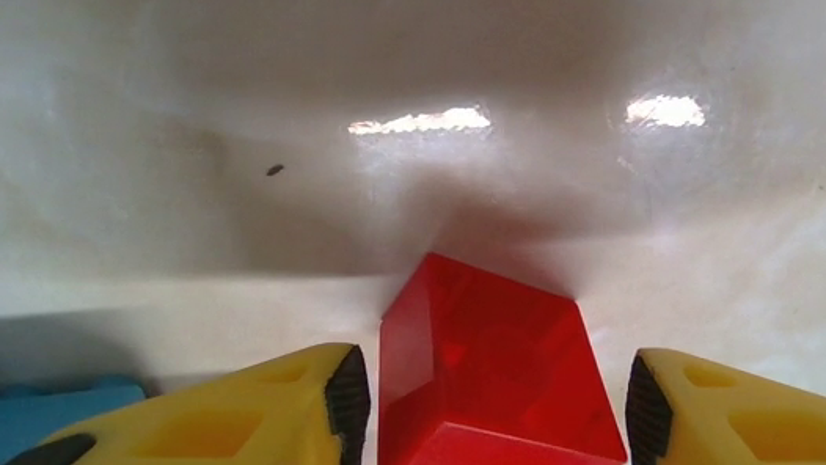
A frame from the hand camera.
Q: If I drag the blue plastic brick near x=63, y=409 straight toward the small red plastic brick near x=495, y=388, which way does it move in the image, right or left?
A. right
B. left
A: A. right
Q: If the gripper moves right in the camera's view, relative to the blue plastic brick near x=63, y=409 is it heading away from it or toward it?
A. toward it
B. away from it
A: B. away from it
